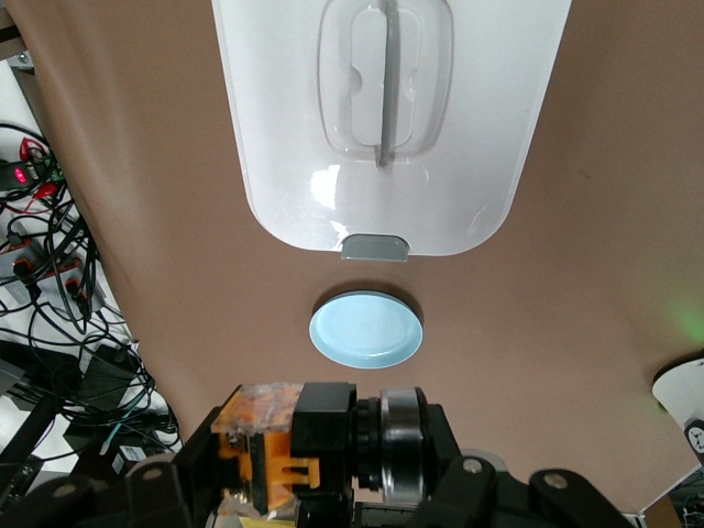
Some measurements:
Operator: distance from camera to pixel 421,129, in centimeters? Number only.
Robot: 33.4
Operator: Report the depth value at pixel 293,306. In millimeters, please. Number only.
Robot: 698
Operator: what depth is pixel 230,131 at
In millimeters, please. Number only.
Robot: 505
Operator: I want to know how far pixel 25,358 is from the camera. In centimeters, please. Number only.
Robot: 84.6
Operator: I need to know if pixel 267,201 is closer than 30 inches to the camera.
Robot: yep
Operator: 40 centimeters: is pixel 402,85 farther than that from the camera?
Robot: nope
